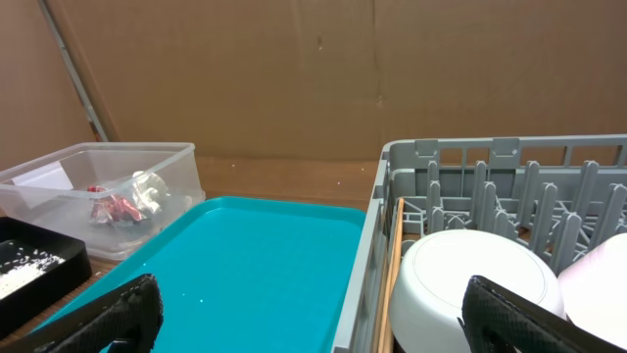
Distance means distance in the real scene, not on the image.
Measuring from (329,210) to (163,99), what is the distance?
22.03 inches

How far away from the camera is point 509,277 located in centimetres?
20.0

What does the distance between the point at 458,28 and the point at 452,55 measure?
0.127 feet

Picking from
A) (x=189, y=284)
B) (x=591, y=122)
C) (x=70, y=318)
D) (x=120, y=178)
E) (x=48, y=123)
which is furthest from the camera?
(x=48, y=123)

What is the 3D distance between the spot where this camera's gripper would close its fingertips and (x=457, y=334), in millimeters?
135

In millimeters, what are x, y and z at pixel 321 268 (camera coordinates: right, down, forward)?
(13, 109, 374)

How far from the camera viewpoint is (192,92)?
0.738m

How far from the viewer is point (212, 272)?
394 millimetres

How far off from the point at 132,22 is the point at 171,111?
0.211 m

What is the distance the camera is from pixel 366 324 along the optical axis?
0.719 feet

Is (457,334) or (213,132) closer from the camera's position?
(457,334)

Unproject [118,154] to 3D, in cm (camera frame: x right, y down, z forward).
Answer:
(-38.1, -4.1, 62.4)

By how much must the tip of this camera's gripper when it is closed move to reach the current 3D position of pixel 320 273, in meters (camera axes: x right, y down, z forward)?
(0.012, 0.078, 0.271)

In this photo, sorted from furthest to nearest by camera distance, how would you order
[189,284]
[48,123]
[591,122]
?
[48,123]
[591,122]
[189,284]

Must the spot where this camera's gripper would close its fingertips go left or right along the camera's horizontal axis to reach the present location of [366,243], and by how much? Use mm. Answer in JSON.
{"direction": "right", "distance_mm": 44}

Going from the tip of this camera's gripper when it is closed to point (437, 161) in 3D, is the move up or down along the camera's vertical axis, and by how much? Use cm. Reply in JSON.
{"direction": "up", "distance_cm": 5.3}

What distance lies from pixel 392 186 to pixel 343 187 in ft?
0.432

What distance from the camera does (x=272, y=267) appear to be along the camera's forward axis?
388mm

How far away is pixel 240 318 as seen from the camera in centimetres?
32.2

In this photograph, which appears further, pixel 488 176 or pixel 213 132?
pixel 213 132

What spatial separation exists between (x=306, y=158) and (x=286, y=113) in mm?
105

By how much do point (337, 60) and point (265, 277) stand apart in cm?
40.0

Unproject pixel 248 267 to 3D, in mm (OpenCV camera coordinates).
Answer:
(-77, 114, 392)

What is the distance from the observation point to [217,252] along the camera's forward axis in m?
0.428

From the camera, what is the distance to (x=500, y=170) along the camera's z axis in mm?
409

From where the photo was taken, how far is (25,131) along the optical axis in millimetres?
811

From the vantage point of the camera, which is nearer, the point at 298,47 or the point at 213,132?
the point at 298,47
